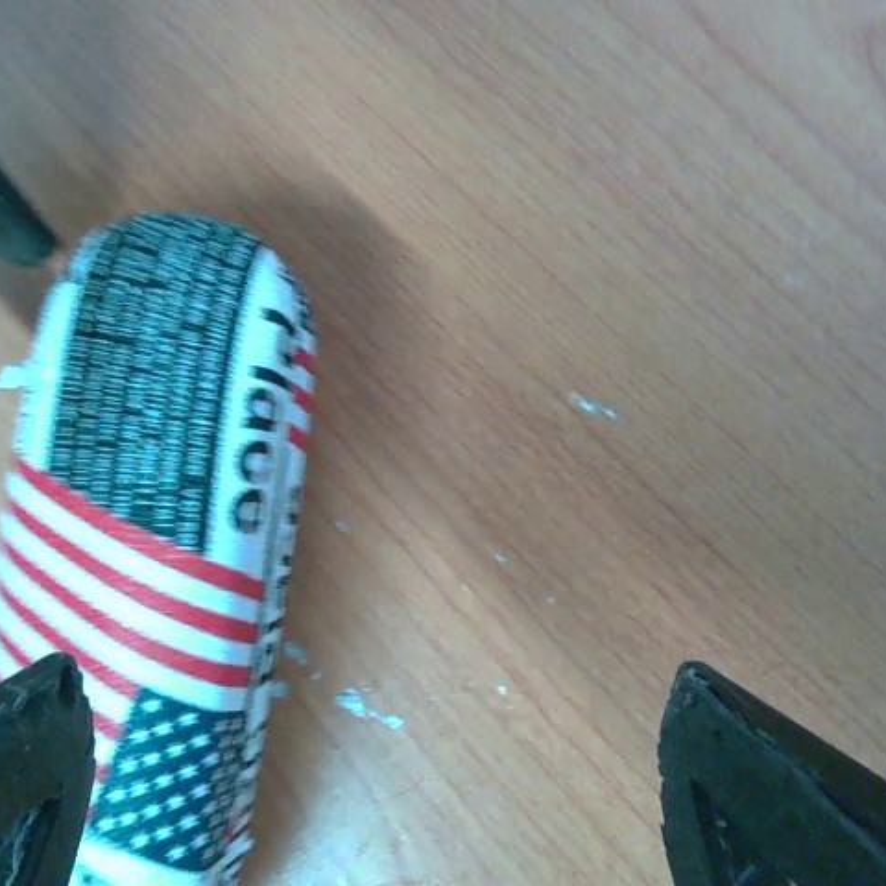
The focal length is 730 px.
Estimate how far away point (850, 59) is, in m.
0.138
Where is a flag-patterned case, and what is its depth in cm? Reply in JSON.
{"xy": [154, 484], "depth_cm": 12.6}
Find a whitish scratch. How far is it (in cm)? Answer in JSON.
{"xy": [576, 397], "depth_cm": 14.7}
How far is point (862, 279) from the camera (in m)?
0.136
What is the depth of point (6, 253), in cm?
16.7
